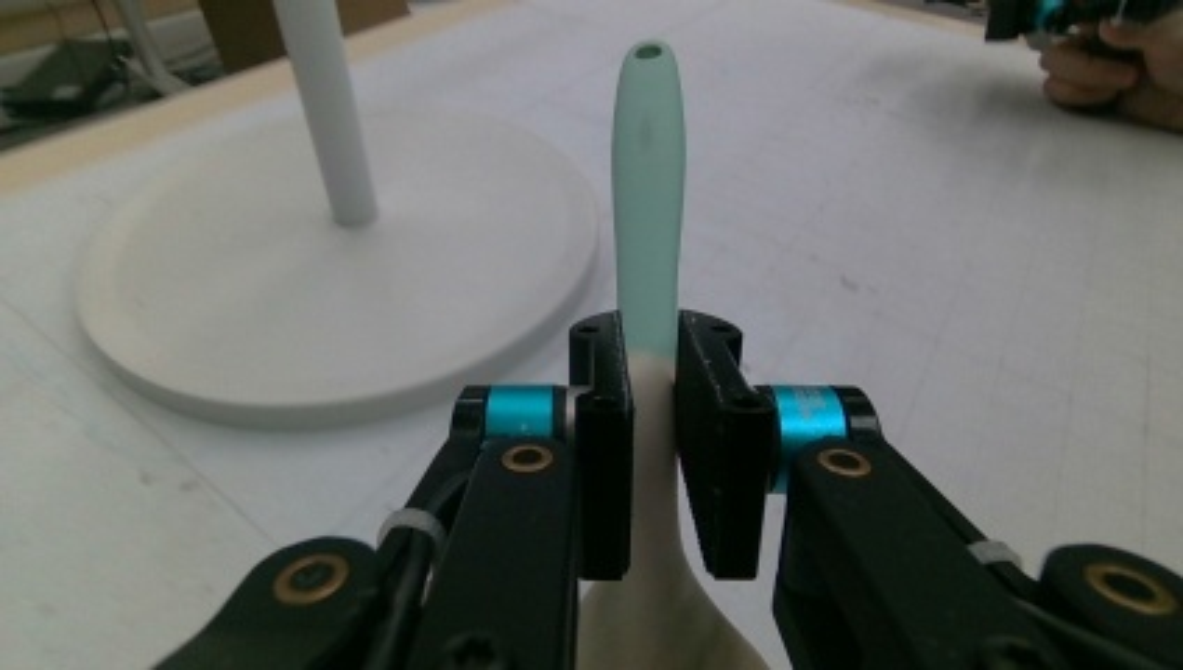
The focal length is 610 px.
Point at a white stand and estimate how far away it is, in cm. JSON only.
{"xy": [280, 319], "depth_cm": 21.8}
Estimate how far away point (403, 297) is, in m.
0.229
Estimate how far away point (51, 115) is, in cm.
164.1
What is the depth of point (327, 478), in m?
0.187
